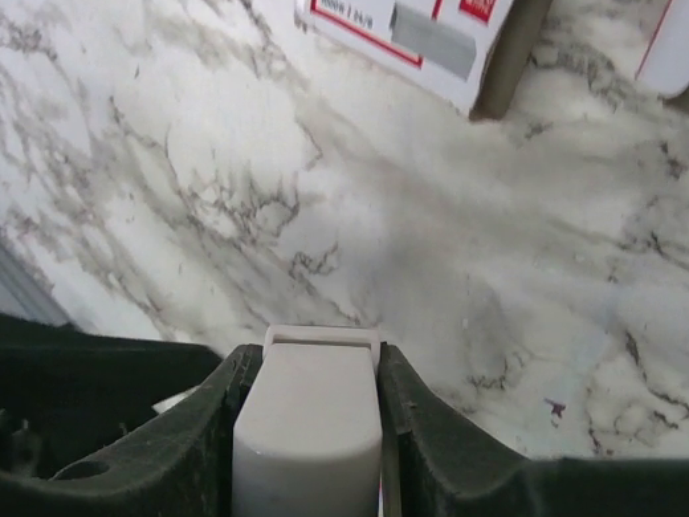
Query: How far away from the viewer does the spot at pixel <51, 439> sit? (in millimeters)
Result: 207 millimetres
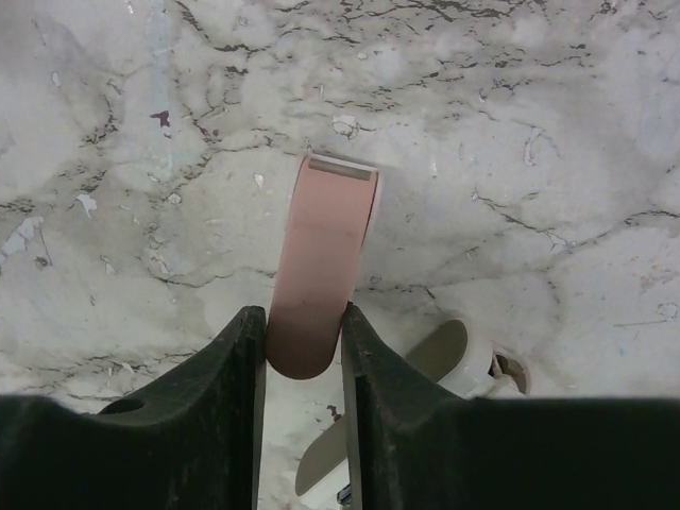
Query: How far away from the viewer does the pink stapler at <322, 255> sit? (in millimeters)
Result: 132 millimetres
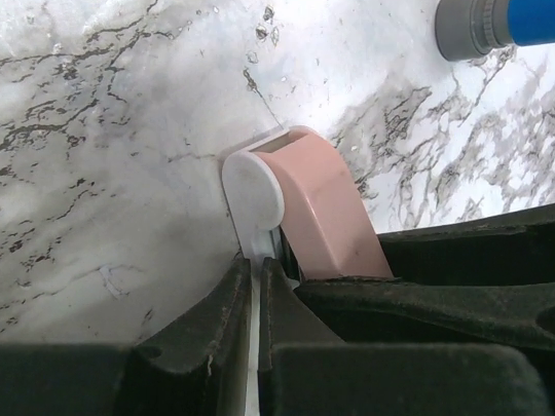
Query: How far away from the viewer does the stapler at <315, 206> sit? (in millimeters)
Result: 124 millimetres
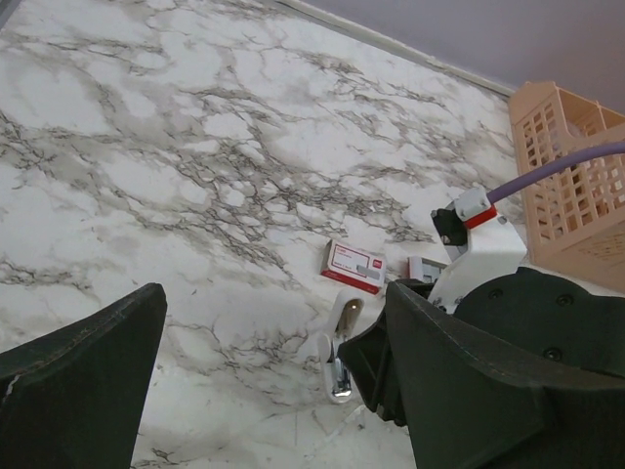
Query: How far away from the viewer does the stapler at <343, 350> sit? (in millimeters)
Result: 366 millimetres
